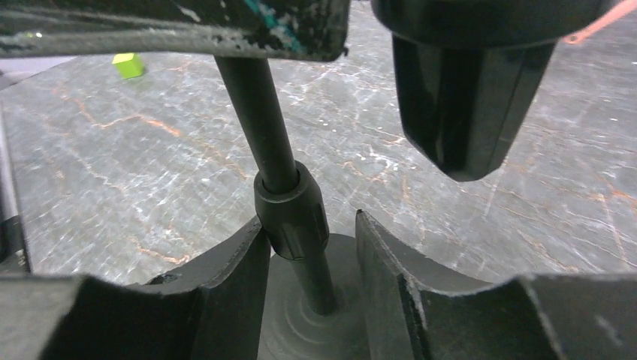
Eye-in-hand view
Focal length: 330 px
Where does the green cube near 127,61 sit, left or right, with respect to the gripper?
Left, judging by the image.
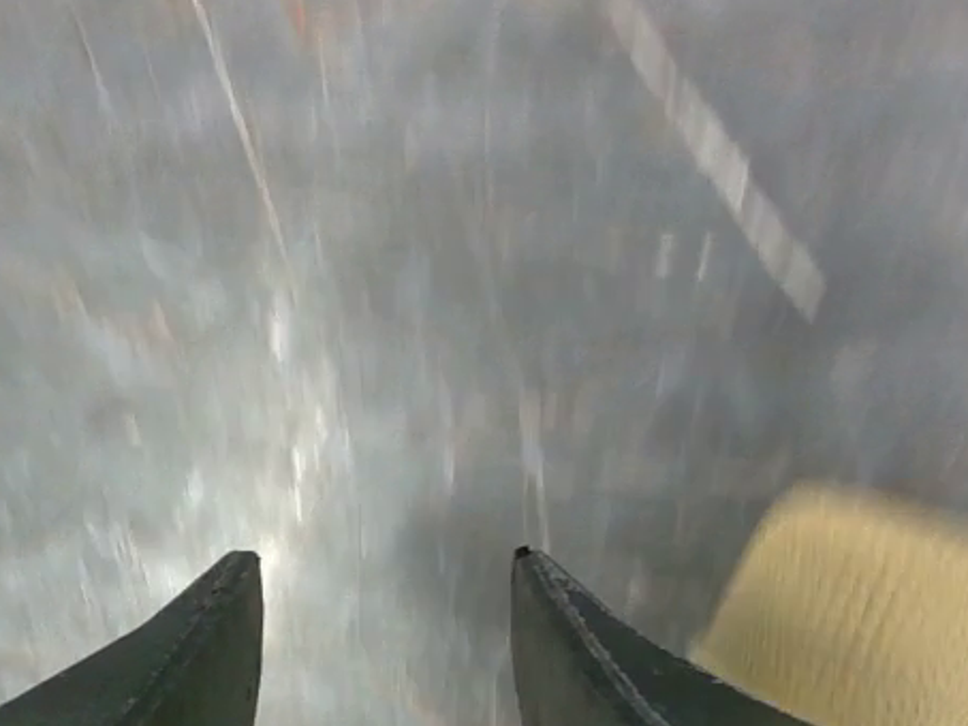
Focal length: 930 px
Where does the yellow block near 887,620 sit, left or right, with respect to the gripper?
Right, judging by the image.
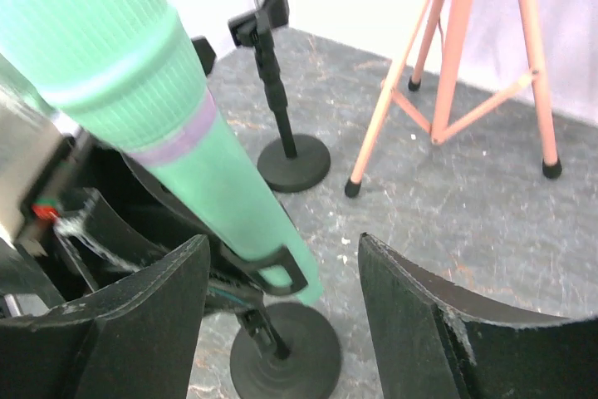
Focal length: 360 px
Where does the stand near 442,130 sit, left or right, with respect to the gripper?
Right, judging by the image.
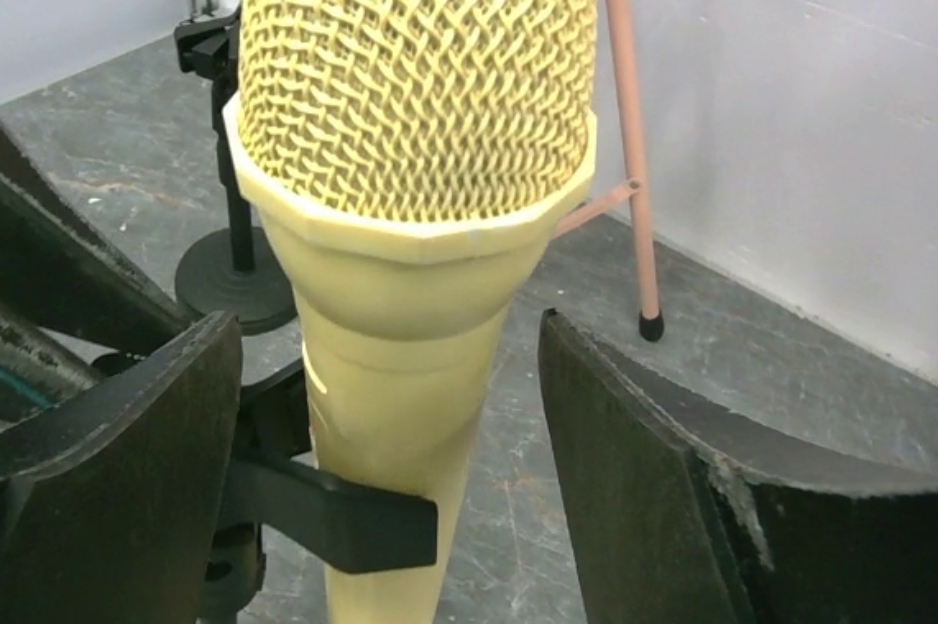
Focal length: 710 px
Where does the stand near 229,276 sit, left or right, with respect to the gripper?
Left, judging by the image.
